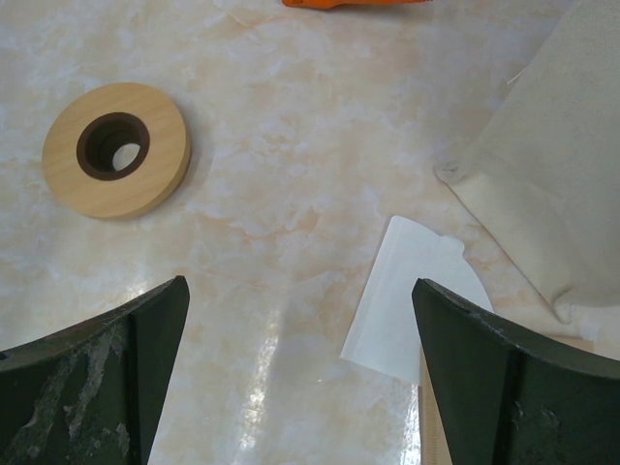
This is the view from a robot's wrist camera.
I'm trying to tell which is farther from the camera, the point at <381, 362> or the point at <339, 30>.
the point at <339, 30>
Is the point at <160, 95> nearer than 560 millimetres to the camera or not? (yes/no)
yes
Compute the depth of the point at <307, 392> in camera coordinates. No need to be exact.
274 millimetres
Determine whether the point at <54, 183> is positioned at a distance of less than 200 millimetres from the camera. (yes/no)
no
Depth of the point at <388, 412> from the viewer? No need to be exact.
268 millimetres
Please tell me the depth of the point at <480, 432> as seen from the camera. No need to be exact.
95 millimetres
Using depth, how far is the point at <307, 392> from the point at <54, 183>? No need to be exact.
256 millimetres
